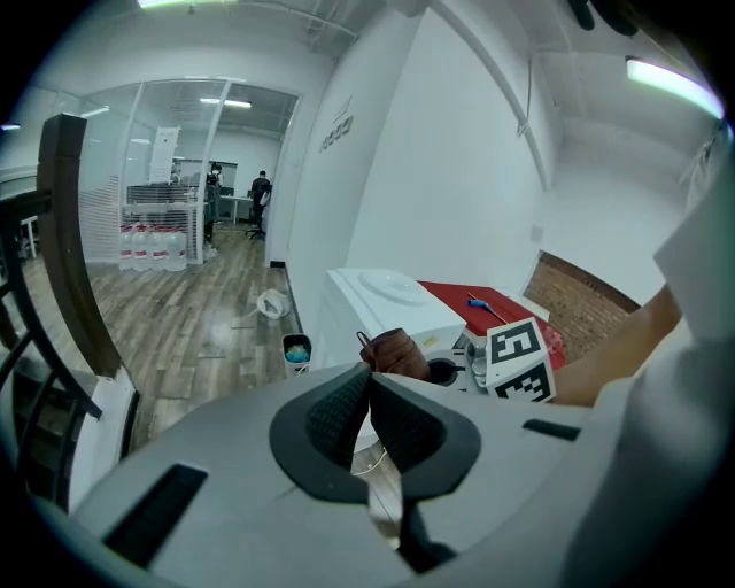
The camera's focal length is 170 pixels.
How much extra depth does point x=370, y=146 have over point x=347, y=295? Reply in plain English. The distance from the camera to point x=370, y=146 exceeds that to point x=347, y=295 by 0.181 m.
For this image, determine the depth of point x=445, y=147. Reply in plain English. From where the picture was taken, point x=445, y=147 is about 0.599 m away.
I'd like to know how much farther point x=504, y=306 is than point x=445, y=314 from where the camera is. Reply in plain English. From the camera, point x=504, y=306 is more distant than point x=445, y=314 by 0.628 m.
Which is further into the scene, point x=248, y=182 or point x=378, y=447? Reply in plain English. Between point x=248, y=182 and point x=378, y=447, the one lying at greater depth is point x=248, y=182.
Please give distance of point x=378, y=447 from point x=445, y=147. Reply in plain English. Between point x=378, y=447 and point x=445, y=147, the distance is 1.516 m.
